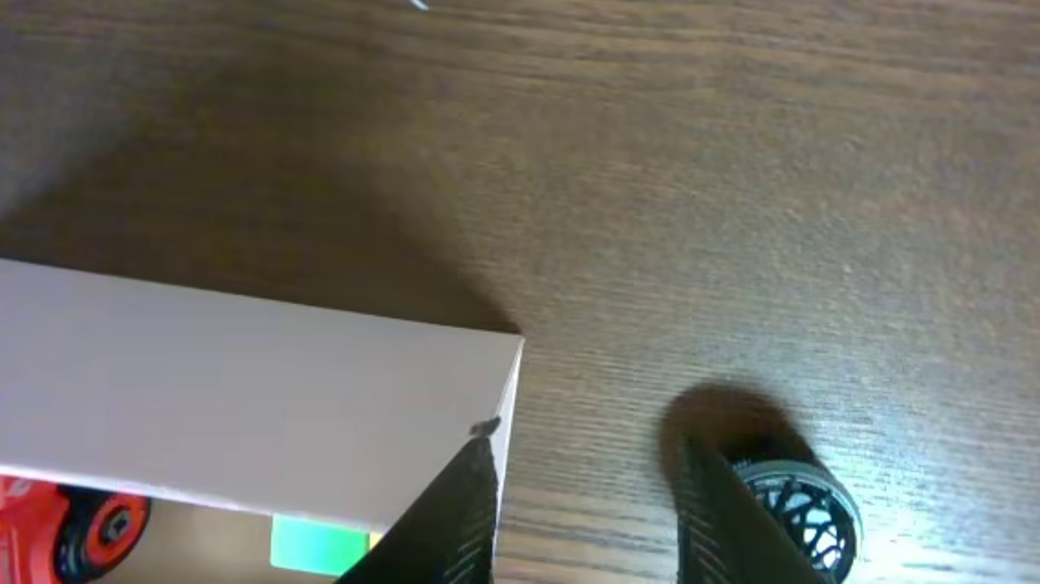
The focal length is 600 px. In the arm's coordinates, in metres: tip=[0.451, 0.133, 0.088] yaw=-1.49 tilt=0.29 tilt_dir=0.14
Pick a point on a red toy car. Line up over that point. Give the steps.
Red toy car: at (65, 529)
Going straight down, the gripper lands at: (575, 319)
Offset right in the image ≈ -0.149 m
Offset up in the image ≈ -0.058 m
Image right, in the arm's axes = (cos(yaw), sin(yaw)) = (cos(-1.49), sin(-1.49)) = (0.081, -0.997)
Image up, in the arm's axes = (-sin(yaw), cos(yaw)) = (0.997, 0.081)
Move = offset right × image right + offset up × image up = -0.149 × (0.081, -0.997) + (-0.058) × (0.997, 0.081) = (-0.070, 0.144) m
Goal = tip + move = (0.451, 0.133) + (-0.070, 0.144) = (0.381, 0.277) m
Distance to move = √((-0.070)² + 0.144²) = 0.160 m
Lined up already (within 0.02 m)? 0.160 ≥ 0.02, so no
